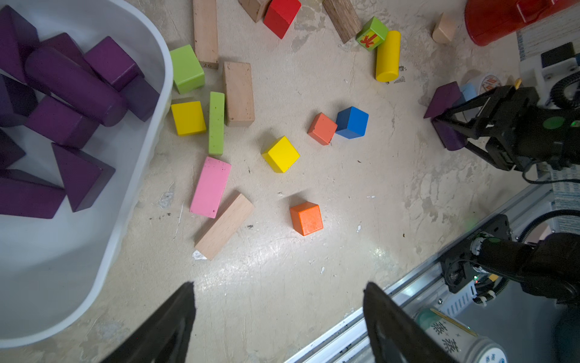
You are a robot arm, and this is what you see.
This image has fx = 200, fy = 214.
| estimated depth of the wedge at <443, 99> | 324 millimeters. |
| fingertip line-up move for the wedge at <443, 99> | Right: 262 millimeters, then up: 44 millimeters. |
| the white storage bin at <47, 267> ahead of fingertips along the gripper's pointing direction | 72 millimeters. |
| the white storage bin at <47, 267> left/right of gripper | Left. |
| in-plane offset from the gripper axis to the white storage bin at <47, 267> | Left: 220 millimeters, then down: 70 millimeters. |
